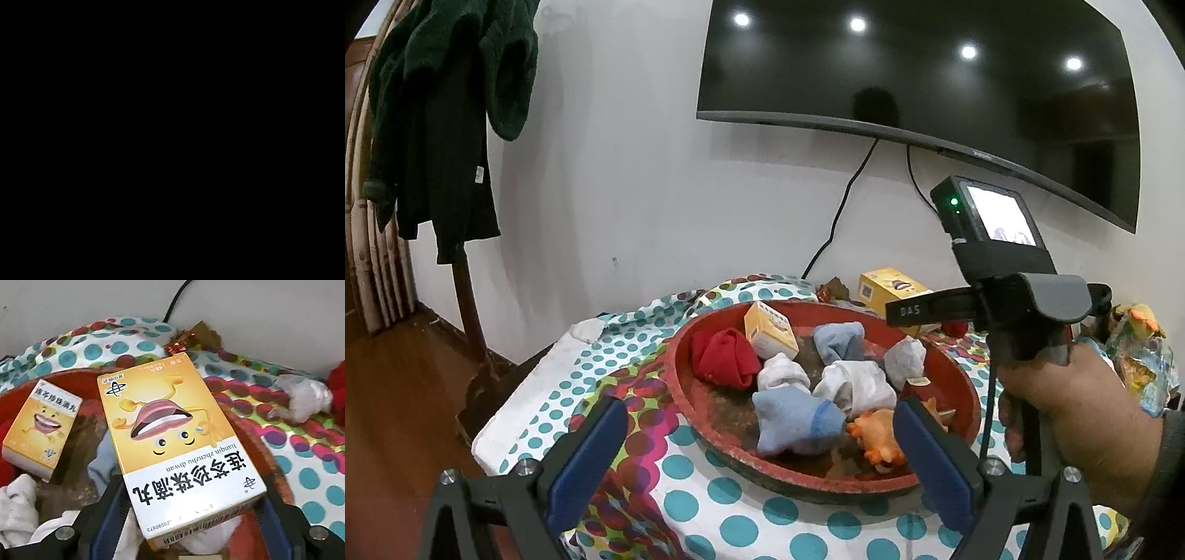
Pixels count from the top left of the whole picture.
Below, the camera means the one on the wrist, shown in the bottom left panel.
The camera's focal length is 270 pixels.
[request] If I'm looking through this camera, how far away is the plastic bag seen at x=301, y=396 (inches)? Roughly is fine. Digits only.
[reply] 11
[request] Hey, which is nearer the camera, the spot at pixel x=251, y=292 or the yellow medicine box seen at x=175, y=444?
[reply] yellow medicine box seen at x=175, y=444
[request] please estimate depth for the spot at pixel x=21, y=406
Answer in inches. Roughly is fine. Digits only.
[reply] 10
